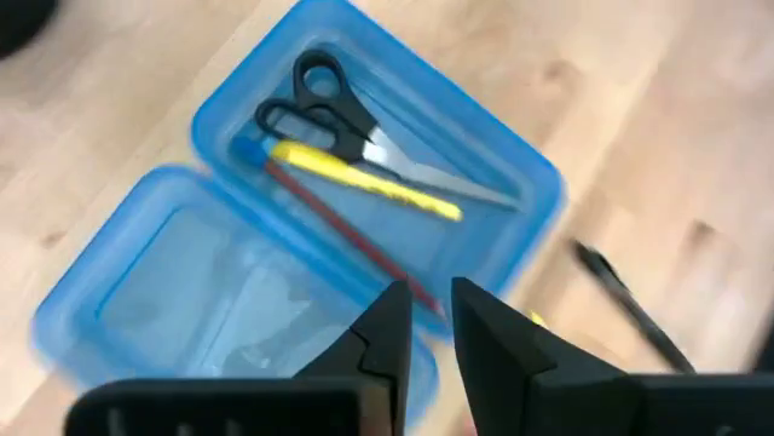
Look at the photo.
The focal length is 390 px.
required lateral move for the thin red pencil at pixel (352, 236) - Left.
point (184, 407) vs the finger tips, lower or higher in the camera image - Lower.
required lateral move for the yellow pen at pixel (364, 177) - Left.
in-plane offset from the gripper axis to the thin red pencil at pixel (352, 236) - Left 3.6 cm, down 4.5 cm.
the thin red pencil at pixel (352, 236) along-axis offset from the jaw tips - 15.2 cm.
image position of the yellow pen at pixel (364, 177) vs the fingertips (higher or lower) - Higher.
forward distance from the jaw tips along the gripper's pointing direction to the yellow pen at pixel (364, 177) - 16.0 cm.
